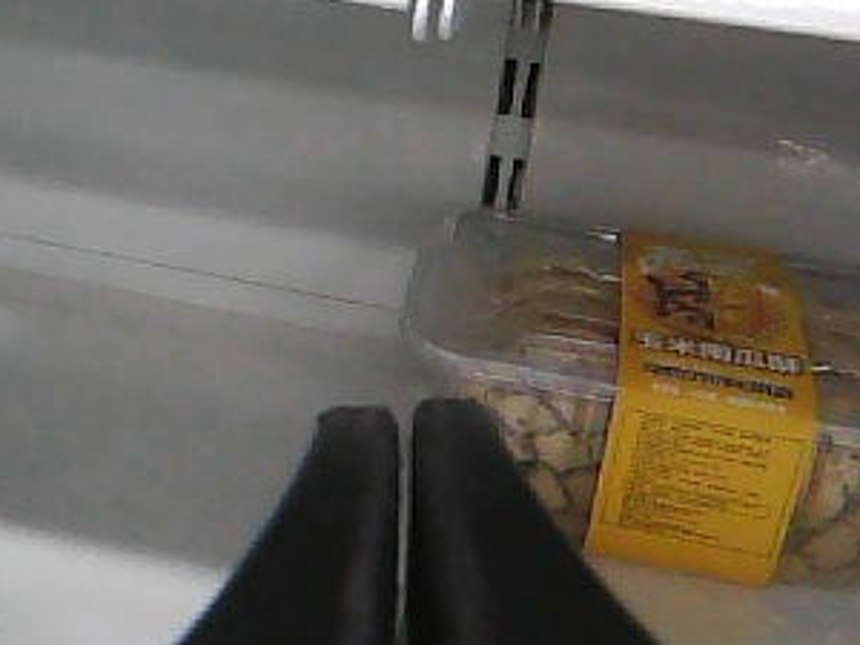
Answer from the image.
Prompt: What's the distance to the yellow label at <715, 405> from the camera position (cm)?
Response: 51.9 cm

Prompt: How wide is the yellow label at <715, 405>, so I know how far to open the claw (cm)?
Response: 7.2 cm

